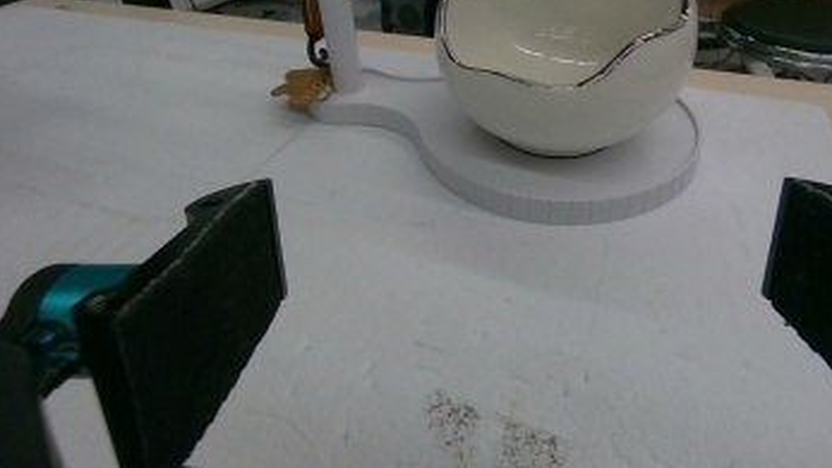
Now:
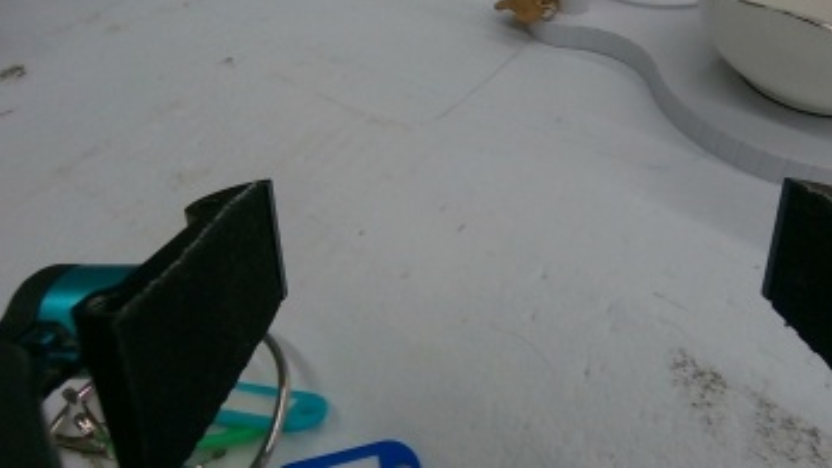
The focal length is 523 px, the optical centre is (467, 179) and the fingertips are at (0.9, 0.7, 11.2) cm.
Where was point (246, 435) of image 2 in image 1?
out of view
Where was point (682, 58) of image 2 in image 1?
[442, 122]
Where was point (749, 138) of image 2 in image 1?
[497, 184]
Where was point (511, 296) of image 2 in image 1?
[272, 375]
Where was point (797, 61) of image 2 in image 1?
[514, 112]
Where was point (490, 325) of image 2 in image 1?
[247, 410]
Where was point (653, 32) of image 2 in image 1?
[419, 102]
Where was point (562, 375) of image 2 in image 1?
[319, 446]
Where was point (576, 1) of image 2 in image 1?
[349, 81]
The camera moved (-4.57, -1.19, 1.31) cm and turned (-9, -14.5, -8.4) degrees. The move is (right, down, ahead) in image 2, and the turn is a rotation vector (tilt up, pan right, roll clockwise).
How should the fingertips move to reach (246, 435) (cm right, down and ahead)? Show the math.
In image 1: out of view, so can't triangulate
Depth ≈ 16.9 cm
Right of the camera = (x − centre x) × depth ÷ focal length = (246 − 467) × 16.9 ÷ 523 = -7.1 cm
Down from the camera = (y − centre y) × depth ÷ focal length = (435 − 179) × 16.9 ÷ 523 = 8.3 cm
Offset = (right, down, depth) − fingertips = (-7.1, 8.3, 16.9) − (0.9, 0.7, 11.2) = (-8.0, 7.6, 5.7) cm
Would closing now pinch that exact spot? no
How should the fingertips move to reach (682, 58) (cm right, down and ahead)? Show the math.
In image 1: (442, 122)
Lens distortion: small
Without the rotation = (442, 122) rotated by (9, 14.5, 8.4) degrees = (593, 41)
Parallax in x = 593 − 682 = -89 px
Pixels from centre = 593 − 467 = 126 px
Depth = (focal length × move right − pixels from centre × move ahead) ÷ parallax = (523 × (-4.57) − 126 × 1.31) ÷ (-89) = (-2390.11 − 165.06) ÷ (-89) = -2555.17 ÷ (-89) = 28.7 cm
Right of the camera = (x − centre x) × depth ÷ focal length = (682 − 467) × 28.7 ÷ 523 = 11.8 cm
Down from the camera = (y − centre y) × depth ÷ focal length = (58 − 179) × 28.7 ÷ 523 = -6.6 cm
Offset = (right, down, depth) − fingertips = (11.8, -6.6, 28.7) − (0.9, 0.7, 11.2) = (10.9, -7.3, 17.5) cm
Would closing now pinch that exact spot? no
